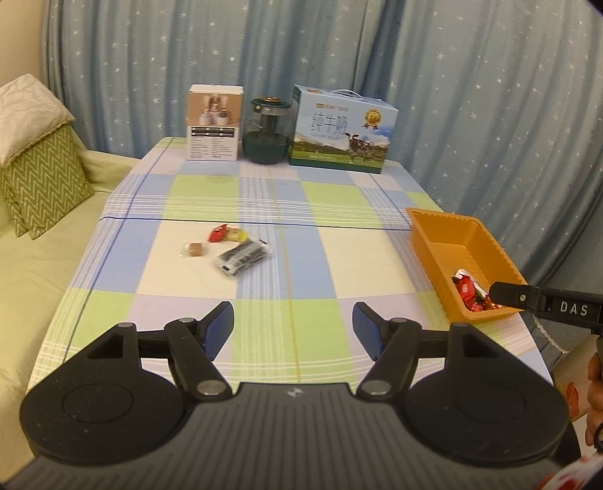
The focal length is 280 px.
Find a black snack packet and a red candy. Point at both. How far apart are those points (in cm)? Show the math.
Black snack packet: at (243, 257), depth ~ 41.1 cm
Red candy: at (218, 233), depth ~ 45.3 cm
Gap across the image ~ 6.1 cm
Depth gap = 45.3 - 41.1 = 4.2 cm
Distance = sqrt(gap across the image**2 + depth gap**2) = sqrt(6.1**2 + 4.2**2) = 7.4 cm
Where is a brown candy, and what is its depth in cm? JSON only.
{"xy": [196, 249], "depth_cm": 42.7}
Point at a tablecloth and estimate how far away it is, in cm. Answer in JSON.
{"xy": [339, 210], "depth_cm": 59.7}
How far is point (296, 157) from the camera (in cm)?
72.3
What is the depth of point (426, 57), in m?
0.717
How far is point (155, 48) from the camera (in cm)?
79.6
